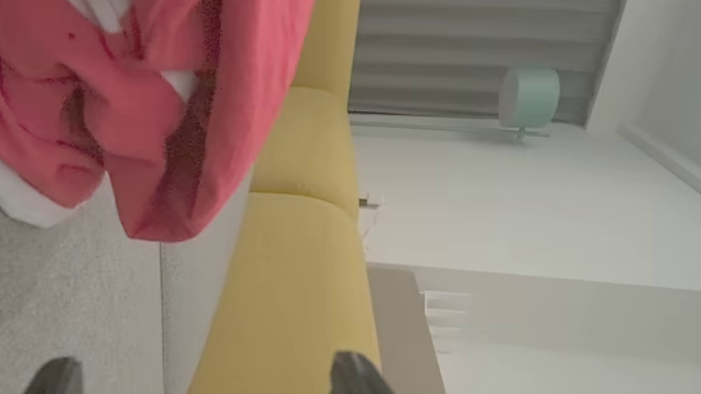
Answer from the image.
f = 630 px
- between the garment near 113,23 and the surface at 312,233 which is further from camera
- My answer is the surface at 312,233.
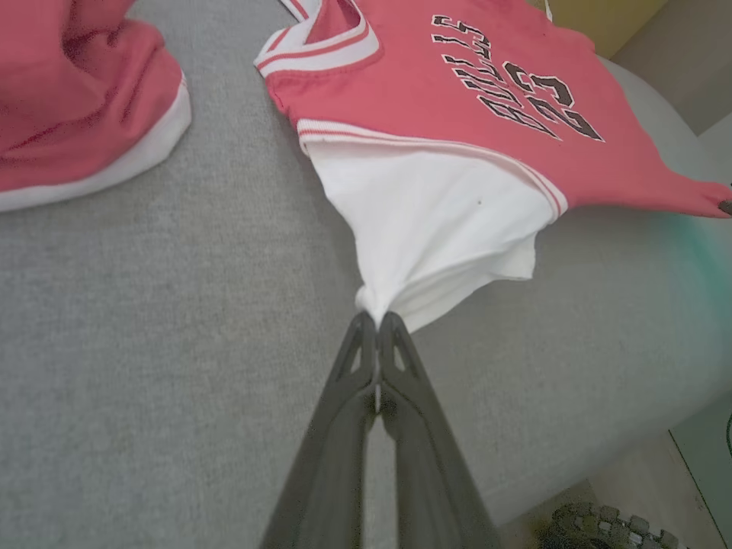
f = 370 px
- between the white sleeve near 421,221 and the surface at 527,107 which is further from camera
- My answer is the surface at 527,107.
